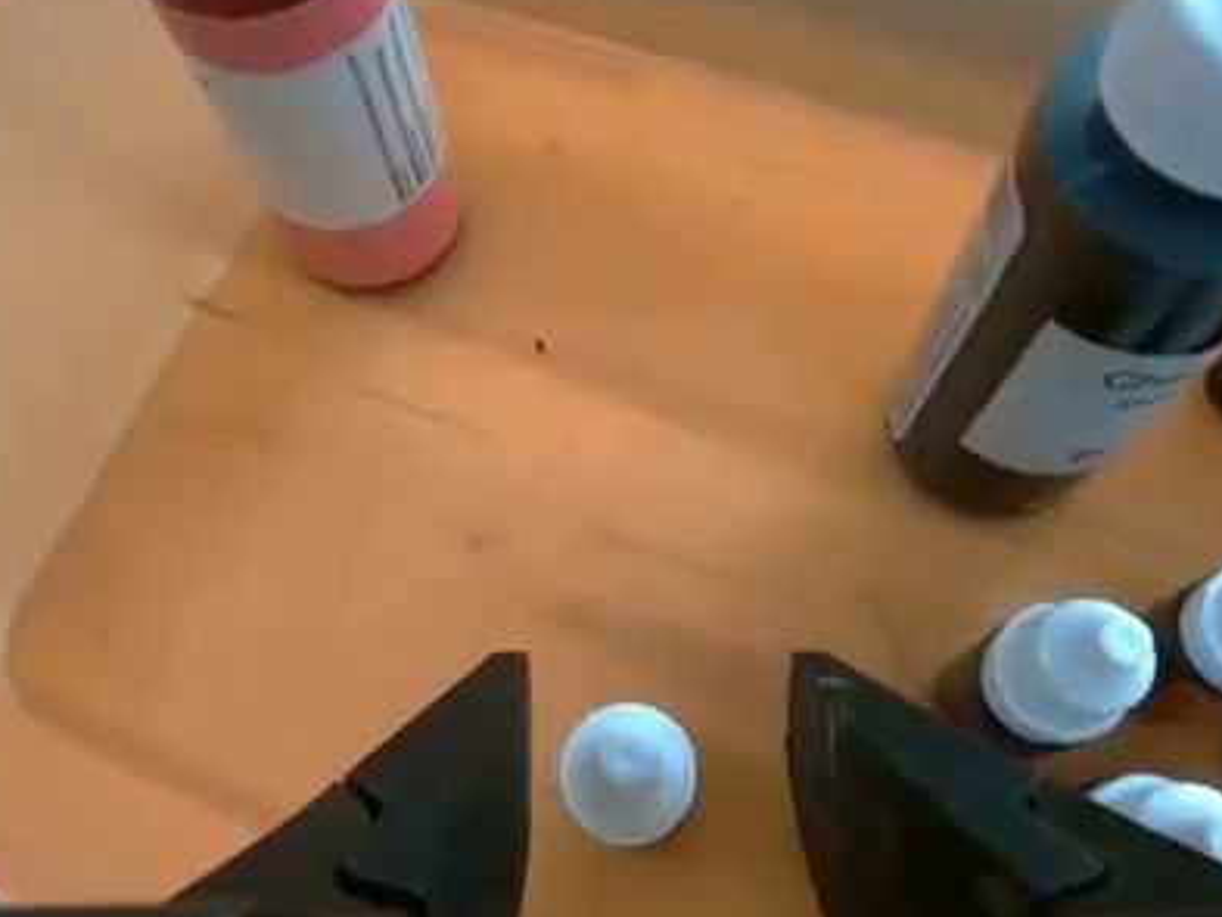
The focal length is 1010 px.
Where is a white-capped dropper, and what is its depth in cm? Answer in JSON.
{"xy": [626, 772], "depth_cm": 14.0}
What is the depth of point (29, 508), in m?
0.181
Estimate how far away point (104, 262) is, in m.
0.198
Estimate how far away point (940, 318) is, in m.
0.143
